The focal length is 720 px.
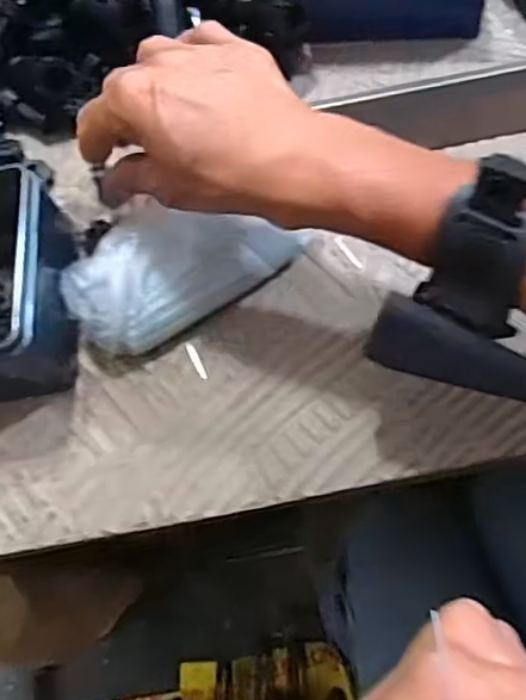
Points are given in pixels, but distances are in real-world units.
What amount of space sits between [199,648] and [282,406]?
923 millimetres

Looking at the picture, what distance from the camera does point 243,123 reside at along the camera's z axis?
0.281 m

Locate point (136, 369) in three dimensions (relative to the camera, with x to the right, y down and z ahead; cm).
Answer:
(-6.0, 0.7, 37.5)

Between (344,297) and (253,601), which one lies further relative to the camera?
(253,601)

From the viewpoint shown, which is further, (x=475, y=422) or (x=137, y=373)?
(x=137, y=373)

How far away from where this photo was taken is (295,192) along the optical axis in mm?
273

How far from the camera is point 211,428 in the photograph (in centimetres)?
35.7

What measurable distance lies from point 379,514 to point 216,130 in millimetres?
392

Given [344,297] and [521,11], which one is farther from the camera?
[521,11]

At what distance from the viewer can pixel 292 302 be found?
0.371 m

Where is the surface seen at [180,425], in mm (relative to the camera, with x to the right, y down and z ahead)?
(-37, 33, 360)

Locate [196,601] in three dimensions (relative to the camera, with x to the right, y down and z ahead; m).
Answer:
(-0.090, 0.367, 1.179)

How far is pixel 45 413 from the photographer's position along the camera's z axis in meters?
0.377

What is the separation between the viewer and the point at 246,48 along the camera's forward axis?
0.310 meters

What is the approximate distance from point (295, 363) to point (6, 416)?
14.2 cm

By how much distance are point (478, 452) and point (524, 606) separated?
252 millimetres

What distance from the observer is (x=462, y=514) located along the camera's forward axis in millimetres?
557

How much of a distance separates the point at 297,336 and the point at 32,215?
13.8 cm

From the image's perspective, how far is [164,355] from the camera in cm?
37.7

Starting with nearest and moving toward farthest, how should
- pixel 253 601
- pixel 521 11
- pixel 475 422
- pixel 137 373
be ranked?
1. pixel 475 422
2. pixel 137 373
3. pixel 521 11
4. pixel 253 601

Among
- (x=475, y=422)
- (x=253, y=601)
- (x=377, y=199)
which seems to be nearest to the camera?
(x=377, y=199)

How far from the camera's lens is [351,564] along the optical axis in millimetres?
599

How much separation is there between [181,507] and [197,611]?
887mm
